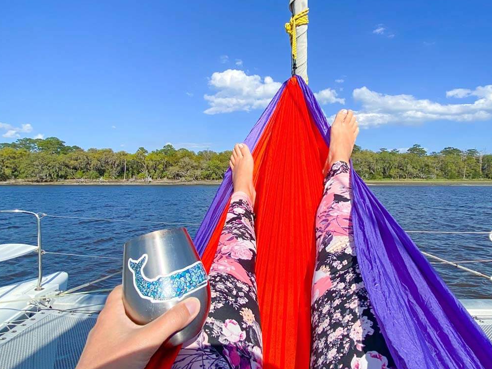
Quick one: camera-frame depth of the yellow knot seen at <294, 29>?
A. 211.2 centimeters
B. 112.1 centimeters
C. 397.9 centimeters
A
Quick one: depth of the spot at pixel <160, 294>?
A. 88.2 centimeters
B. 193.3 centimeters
A
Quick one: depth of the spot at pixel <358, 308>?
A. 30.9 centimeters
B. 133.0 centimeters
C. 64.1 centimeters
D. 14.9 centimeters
B
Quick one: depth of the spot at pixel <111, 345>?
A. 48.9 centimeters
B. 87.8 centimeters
B
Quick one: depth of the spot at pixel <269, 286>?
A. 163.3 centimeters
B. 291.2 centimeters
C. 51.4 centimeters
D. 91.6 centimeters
A
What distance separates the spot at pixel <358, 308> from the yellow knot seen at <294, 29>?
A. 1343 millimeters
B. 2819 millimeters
A
